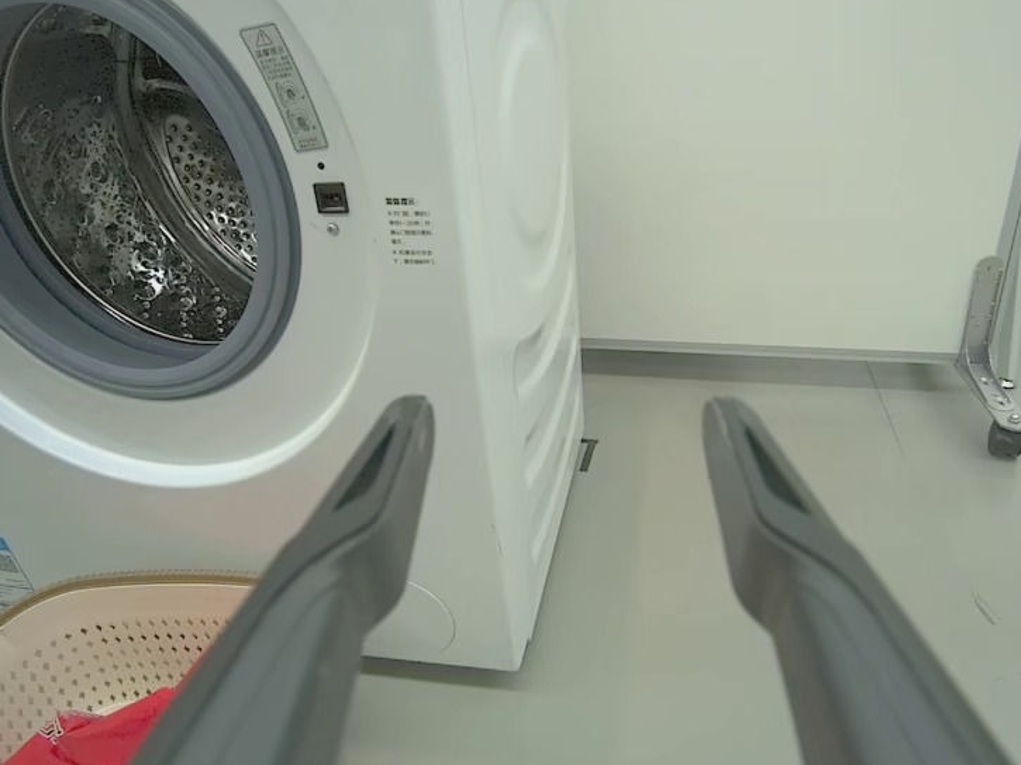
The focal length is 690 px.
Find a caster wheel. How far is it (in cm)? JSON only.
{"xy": [1000, 441], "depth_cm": 92.4}
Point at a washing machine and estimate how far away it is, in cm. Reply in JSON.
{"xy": [106, 181], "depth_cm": 61.0}
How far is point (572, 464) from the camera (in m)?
0.954
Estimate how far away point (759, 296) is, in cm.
107.3
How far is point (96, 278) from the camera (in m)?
0.638
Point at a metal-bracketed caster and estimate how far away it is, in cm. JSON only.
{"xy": [975, 367], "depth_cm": 103.7}
